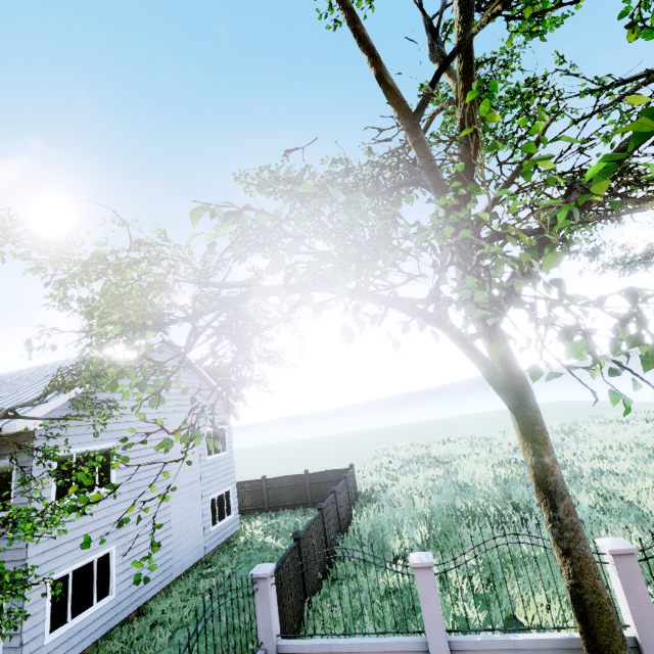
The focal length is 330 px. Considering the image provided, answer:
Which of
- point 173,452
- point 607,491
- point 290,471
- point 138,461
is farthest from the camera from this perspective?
point 290,471

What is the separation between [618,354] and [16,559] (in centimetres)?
1223

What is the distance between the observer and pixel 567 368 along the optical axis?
2.90 metres

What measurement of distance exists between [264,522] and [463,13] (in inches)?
814

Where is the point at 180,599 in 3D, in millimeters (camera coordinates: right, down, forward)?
(-4863, 9031, 10844)

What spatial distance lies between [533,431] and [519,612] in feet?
18.3

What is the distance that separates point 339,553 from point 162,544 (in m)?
6.43

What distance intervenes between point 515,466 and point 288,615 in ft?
57.4

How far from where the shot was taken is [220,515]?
15422mm

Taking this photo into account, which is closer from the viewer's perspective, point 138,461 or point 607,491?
point 138,461

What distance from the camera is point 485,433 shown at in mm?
35844

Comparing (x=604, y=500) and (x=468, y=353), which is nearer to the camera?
(x=468, y=353)

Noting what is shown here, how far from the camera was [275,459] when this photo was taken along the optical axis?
4794cm

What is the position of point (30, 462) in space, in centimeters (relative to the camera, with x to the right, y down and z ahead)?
(-760, 346, 837)

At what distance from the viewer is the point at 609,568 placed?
18.6 ft

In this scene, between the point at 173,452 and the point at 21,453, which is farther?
the point at 173,452

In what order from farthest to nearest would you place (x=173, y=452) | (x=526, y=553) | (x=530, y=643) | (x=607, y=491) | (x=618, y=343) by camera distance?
(x=607, y=491), (x=173, y=452), (x=526, y=553), (x=530, y=643), (x=618, y=343)

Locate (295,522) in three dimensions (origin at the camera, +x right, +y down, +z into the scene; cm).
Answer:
(-160, 1004, 1678)

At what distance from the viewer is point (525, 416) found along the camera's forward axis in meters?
5.67

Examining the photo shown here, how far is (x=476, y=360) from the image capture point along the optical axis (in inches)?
231

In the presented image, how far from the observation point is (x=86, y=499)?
4.38m

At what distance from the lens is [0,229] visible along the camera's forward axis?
17.5 ft

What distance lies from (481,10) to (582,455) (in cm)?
2283
